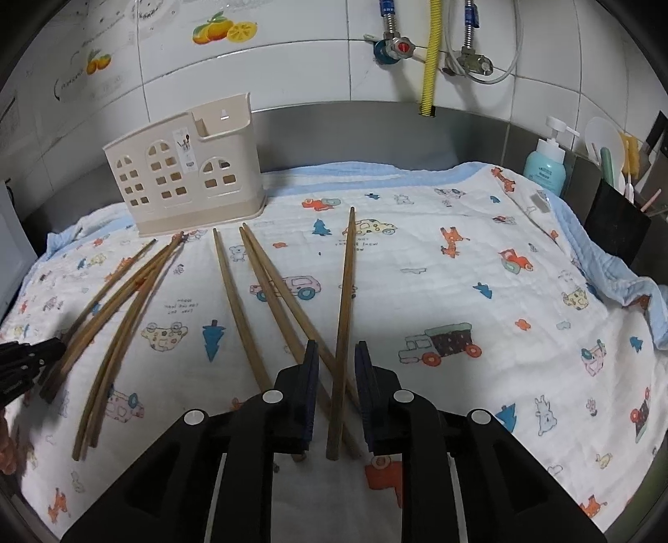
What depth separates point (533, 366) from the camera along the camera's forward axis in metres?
0.133

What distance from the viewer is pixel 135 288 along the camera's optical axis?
0.208 metres

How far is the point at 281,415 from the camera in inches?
2.81

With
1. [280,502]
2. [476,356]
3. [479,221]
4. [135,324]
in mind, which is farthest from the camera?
[479,221]

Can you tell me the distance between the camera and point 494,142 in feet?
1.168

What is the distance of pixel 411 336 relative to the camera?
163 mm

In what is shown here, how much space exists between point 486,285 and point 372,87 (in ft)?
1.104

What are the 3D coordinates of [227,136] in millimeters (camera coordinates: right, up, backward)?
(-106, 148, -212)

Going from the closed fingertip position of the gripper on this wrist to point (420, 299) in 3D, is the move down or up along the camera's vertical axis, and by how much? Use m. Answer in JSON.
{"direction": "up", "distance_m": 0.025}

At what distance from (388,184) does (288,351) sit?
0.272 metres

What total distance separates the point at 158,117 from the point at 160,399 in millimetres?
416

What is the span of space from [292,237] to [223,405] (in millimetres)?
168

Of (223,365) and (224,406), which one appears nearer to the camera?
(224,406)

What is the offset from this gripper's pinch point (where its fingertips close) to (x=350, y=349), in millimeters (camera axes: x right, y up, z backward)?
(10, -5, -29)

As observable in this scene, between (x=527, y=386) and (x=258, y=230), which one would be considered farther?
(x=258, y=230)

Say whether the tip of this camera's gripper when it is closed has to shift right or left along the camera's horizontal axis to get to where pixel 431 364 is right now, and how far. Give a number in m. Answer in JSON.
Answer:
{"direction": "right", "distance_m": 0.060}

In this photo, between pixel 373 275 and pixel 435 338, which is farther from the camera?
pixel 373 275

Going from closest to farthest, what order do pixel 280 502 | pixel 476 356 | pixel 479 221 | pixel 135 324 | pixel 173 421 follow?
1. pixel 280 502
2. pixel 173 421
3. pixel 476 356
4. pixel 135 324
5. pixel 479 221

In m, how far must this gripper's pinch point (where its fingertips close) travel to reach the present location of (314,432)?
0.045

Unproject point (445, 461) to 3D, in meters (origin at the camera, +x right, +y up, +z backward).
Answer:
(0.028, -0.044, -0.048)

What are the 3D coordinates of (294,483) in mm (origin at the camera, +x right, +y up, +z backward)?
(-19, -102, -101)

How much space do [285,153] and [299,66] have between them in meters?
0.144

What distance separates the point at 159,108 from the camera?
0.270 meters

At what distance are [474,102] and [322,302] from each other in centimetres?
44.9

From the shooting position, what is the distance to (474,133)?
346 mm

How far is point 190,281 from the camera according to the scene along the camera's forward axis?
21.1cm

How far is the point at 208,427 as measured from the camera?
0.202ft
